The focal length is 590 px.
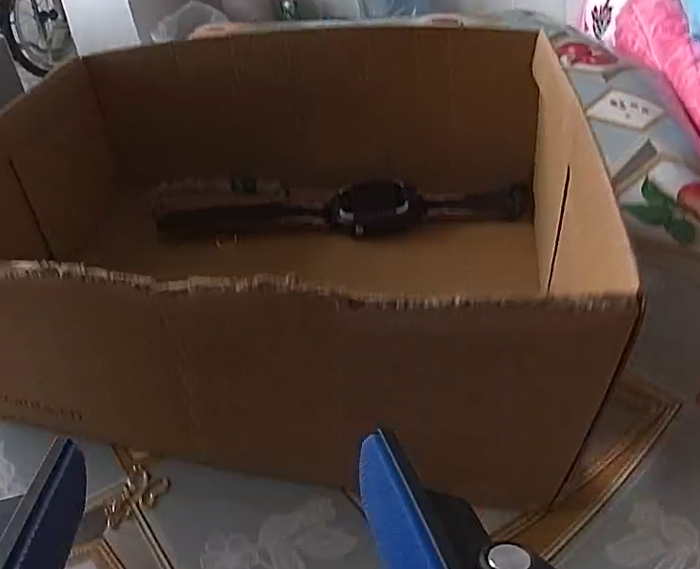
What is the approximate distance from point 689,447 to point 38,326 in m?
0.265

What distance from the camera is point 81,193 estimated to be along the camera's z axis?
36.0 cm

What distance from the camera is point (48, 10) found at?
6.387ft

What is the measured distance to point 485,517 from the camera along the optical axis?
0.214 meters

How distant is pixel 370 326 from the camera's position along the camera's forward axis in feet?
0.516

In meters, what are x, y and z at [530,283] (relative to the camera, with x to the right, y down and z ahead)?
(0.099, -0.001, 0.310)

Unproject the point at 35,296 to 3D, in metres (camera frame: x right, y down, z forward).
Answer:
(-0.105, 0.004, 0.177)

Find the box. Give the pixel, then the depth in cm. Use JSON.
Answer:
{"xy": [273, 380], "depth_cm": 18.3}

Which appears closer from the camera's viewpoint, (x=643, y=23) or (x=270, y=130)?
(x=270, y=130)

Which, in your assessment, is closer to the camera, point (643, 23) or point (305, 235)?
point (305, 235)

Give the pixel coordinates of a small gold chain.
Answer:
(142, 490)

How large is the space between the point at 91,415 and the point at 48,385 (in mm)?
23

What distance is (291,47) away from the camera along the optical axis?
32.9cm

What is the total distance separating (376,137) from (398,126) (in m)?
0.016

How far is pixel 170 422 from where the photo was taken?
0.714ft

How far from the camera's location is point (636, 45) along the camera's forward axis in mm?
603

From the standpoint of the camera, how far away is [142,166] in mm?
400

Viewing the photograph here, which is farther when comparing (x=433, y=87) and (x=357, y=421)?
(x=433, y=87)

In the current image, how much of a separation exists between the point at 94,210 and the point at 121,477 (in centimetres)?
21.3
